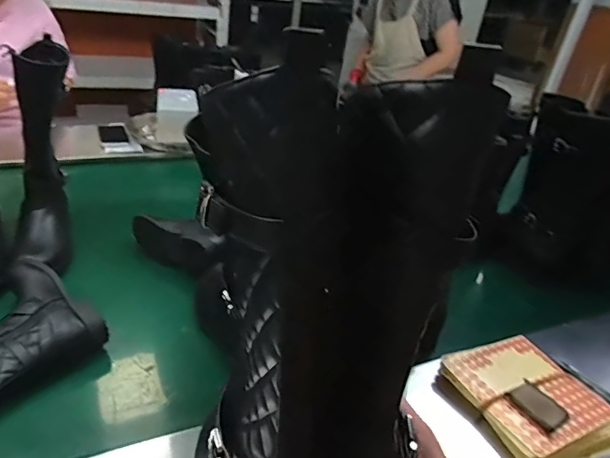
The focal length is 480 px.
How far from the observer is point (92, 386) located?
66.2 cm

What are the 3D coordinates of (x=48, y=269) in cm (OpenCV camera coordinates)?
(-38.0, 6.0, 69.1)

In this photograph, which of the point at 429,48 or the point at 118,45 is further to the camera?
the point at 118,45

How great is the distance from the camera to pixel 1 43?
53.56 inches

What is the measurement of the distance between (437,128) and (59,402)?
639mm

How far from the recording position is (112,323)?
891 mm

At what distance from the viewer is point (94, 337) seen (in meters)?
0.655

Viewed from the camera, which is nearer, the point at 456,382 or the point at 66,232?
the point at 456,382

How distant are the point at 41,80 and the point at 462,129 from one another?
756 millimetres

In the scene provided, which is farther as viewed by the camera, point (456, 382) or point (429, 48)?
point (429, 48)

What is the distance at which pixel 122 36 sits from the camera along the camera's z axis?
2206 mm

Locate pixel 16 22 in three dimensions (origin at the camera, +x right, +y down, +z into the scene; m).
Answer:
(-0.846, -0.605, 1.367)

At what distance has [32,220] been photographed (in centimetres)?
80.6

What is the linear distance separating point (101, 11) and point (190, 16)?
487 mm

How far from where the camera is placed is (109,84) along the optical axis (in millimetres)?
2394

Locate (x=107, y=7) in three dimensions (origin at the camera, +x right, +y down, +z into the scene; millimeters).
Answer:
(-887, -990, 2115)

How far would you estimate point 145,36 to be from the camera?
2.185 m

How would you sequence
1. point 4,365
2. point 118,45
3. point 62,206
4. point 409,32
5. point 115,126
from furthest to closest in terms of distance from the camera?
1. point 118,45
2. point 409,32
3. point 115,126
4. point 62,206
5. point 4,365

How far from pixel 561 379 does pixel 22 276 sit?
78.9 centimetres

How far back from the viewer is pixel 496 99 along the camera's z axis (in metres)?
0.214

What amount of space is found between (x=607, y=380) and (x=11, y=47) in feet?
7.343

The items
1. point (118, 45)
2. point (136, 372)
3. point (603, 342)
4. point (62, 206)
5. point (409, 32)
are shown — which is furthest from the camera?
point (118, 45)

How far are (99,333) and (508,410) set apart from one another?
55.3 centimetres
